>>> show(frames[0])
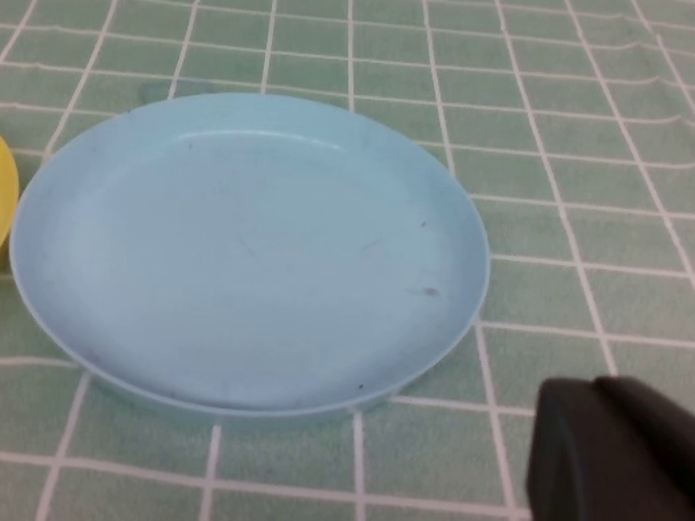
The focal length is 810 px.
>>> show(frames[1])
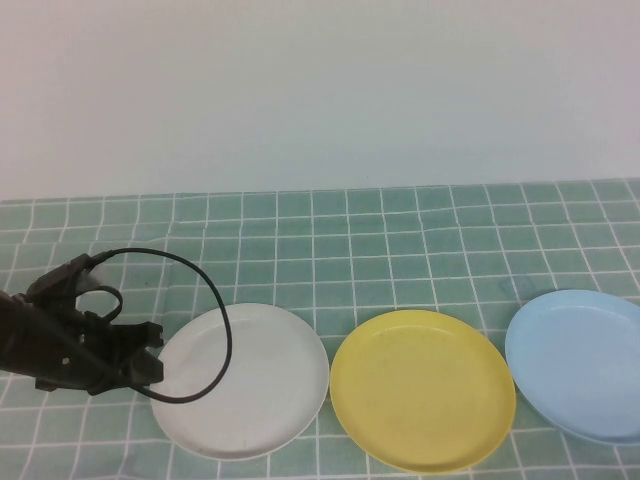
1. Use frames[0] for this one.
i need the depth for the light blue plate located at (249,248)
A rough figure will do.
34 cm
